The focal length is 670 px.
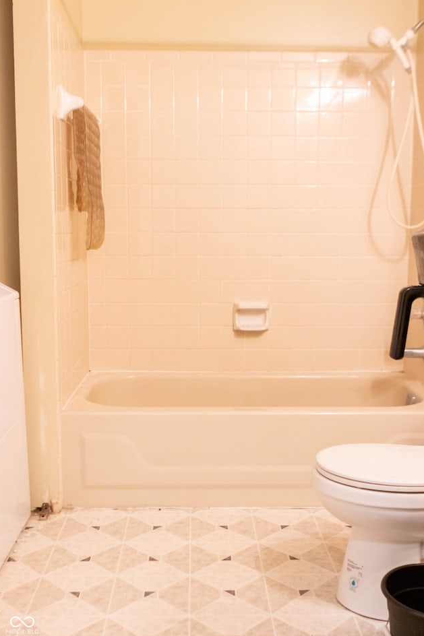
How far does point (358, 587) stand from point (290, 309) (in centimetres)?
160

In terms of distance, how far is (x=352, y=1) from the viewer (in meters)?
3.17

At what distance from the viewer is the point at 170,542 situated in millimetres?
2428

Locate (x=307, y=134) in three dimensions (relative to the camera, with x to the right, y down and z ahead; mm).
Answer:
(466, -895, 3265)

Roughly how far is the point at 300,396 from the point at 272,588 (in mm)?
1276

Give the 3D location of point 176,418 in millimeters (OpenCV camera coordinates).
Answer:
(-144, 405, 2697)

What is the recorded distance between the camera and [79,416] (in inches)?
105

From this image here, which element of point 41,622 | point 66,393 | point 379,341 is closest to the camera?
point 41,622

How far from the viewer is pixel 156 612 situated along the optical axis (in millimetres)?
1985

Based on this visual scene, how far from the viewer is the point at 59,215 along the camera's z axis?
8.70ft

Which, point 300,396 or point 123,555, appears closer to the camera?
point 123,555

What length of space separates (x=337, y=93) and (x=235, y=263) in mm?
956

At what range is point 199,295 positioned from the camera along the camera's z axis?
3336 millimetres

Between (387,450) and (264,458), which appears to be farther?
(264,458)

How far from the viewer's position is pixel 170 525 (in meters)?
2.56

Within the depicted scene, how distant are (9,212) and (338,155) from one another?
1610mm

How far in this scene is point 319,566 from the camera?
226 cm

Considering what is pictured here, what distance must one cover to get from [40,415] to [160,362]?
0.87 meters

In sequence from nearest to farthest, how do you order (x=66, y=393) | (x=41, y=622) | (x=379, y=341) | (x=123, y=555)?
(x=41, y=622) < (x=123, y=555) < (x=66, y=393) < (x=379, y=341)

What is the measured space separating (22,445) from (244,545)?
89cm

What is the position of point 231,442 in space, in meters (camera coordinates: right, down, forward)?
(0.08, 0.51, 2.71)

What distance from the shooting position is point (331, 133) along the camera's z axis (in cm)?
327
